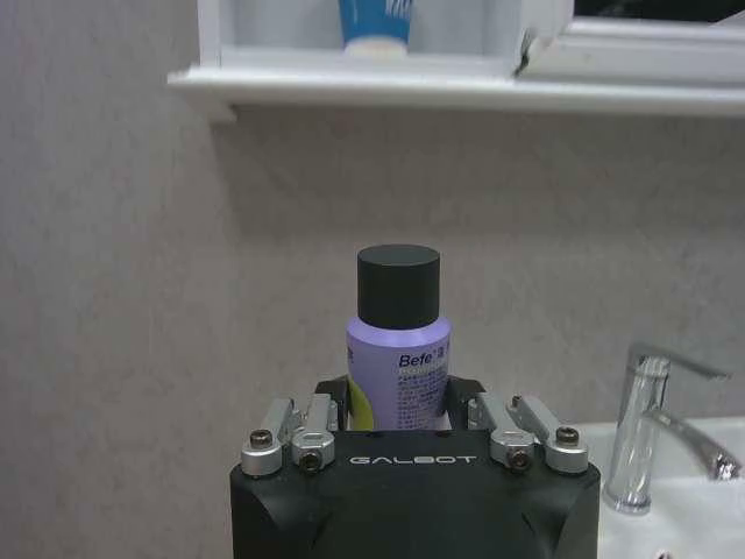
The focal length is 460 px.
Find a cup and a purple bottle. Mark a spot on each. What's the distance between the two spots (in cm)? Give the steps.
Cup: at (376, 26), depth ≈ 41.0 cm
Purple bottle: at (399, 334), depth ≈ 18.2 cm
Offset in the image plane ≈ 25.3 cm
Depth offset = 41.0 − 18.2 = 22.8 cm
Straight-line distance = √(offset in the image plane² + depth offset²) = √(25.3² + 22.8²) = 34.1 cm
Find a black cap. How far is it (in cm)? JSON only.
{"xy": [397, 274], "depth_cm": 17.7}
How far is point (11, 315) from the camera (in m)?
0.50
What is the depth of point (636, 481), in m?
0.52
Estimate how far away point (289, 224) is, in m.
0.52
